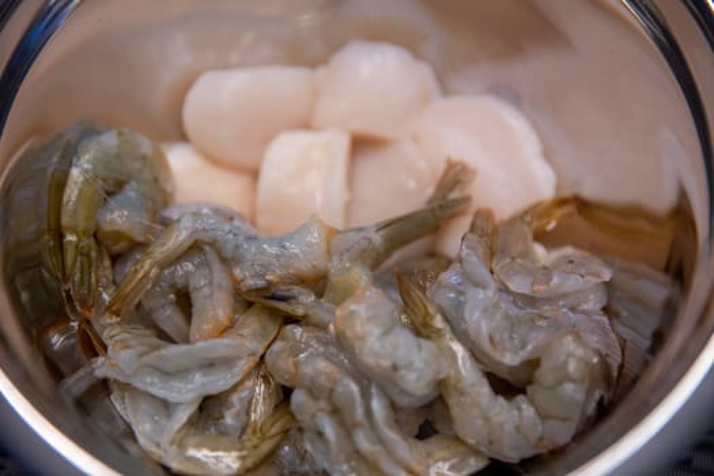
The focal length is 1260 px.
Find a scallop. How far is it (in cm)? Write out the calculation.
Pixel: (487, 155)
Opposite edges: (445, 98), (521, 210)
Size in the image = √((521 - 445)² + (210 - 98)²) = 135 px
Physical size ≈ 4.0 cm
Depth = focal length × physical size / size in the image = 1260 × 4.0 / 135 = 37.3 cm
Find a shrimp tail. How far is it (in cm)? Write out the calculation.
Pixel: (418, 306)
Opposite edges: (397, 269), (434, 337)
Size in the image = √((434 - 397)² + (337 - 269)²) = 77 px
Physical size ≈ 1.8 cm
Depth = focal length × physical size / size in the image = 1260 × 1.8 / 77 = 29.5 cm
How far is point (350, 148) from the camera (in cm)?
37.8
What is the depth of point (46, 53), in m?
0.331
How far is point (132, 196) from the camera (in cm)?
33.5
